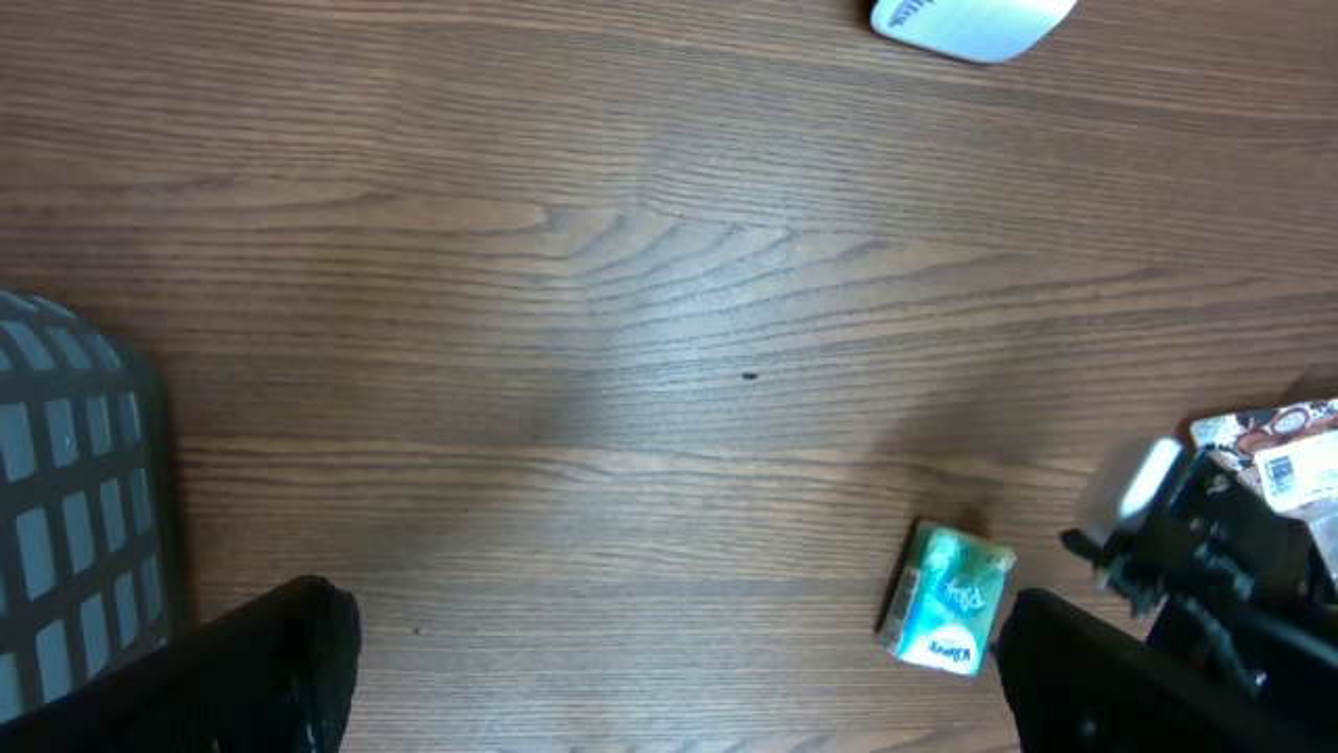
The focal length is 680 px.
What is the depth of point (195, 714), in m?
0.068
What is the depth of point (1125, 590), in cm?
24.6
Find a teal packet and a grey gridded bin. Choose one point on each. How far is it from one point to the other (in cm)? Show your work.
Teal packet: at (954, 574), depth ≈ 36.5 cm
Grey gridded bin: at (90, 563), depth ≈ 23.2 cm
Gap in the image plane ≈ 35.6 cm
Depth gap = 36.5 - 23.2 = 13.3 cm
Straight-line distance = √(gap in the image plane² + depth gap²) = √(35.6² + 13.3²) = 38.0 cm
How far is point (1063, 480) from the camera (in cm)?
40.8
